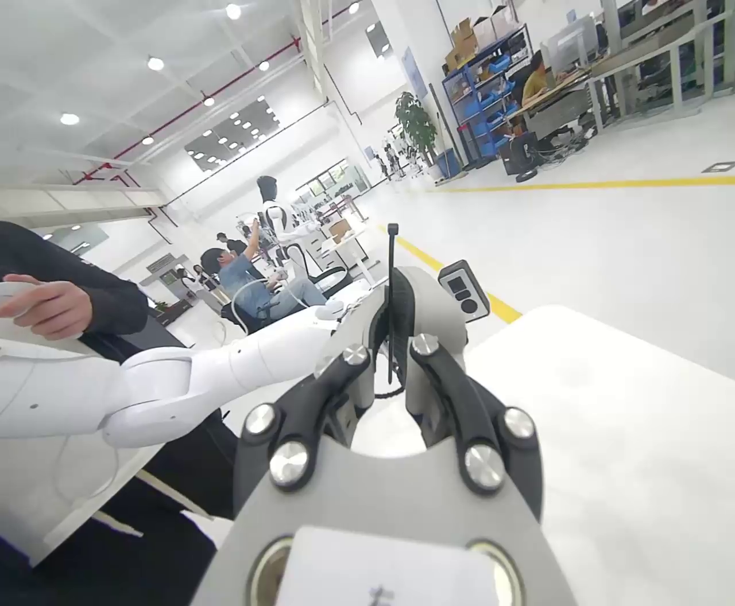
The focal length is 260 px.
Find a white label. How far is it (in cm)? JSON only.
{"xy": [333, 567], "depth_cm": 4.4}
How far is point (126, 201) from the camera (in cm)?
566.8
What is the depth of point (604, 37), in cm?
298.8
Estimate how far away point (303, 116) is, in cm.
640.1
